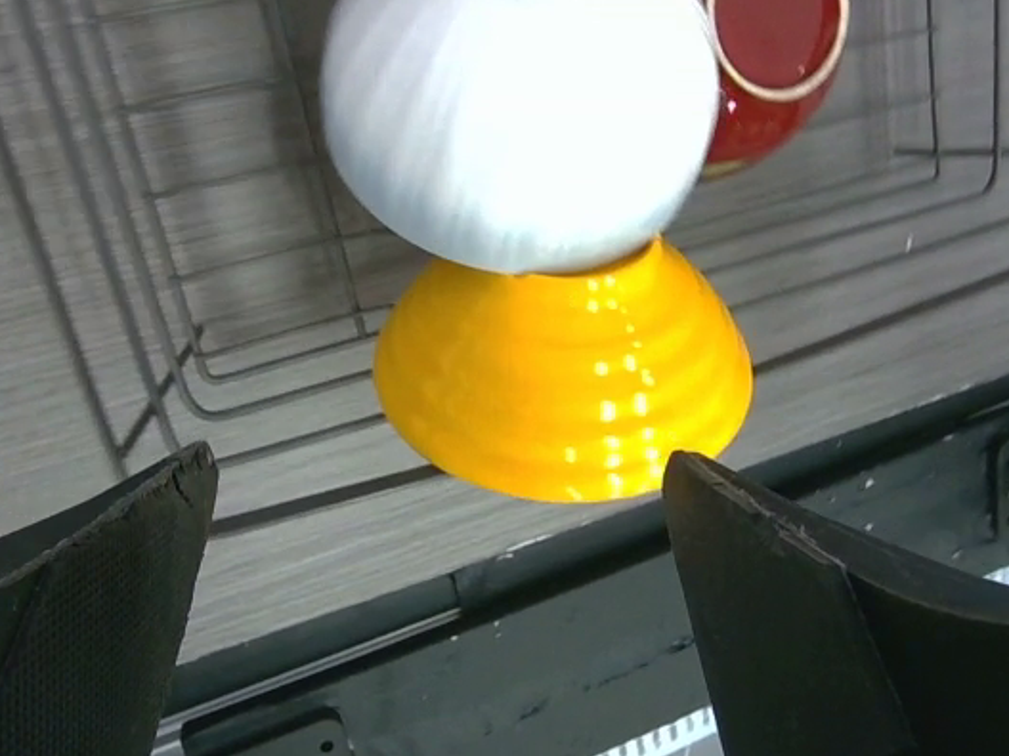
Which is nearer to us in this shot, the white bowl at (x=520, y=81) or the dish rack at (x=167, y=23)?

the white bowl

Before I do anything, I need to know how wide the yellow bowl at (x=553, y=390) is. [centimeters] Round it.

6 centimeters

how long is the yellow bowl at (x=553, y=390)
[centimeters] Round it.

12 centimeters

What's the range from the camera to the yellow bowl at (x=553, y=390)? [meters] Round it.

0.21 meters

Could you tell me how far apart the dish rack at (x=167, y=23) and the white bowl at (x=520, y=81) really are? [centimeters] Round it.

16 centimeters

